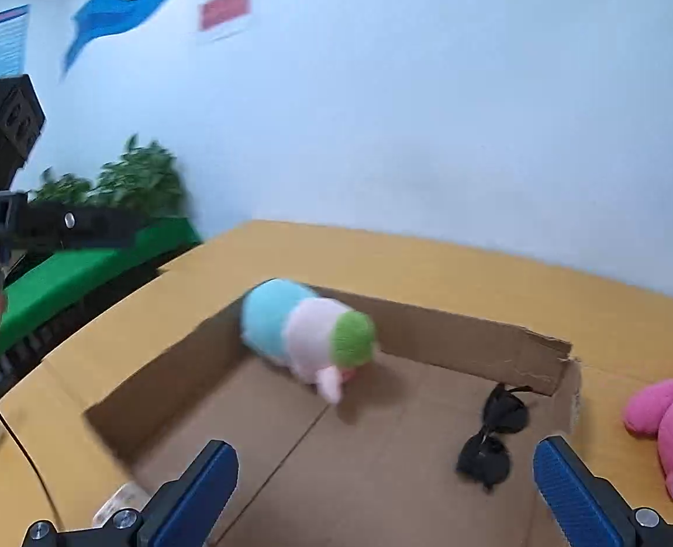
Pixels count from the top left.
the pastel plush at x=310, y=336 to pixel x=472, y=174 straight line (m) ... 0.593
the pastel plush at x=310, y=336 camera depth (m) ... 0.409
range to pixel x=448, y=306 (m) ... 0.589
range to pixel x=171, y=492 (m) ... 0.075
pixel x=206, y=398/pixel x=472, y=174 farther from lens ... pixel x=472, y=174
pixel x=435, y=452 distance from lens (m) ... 0.320
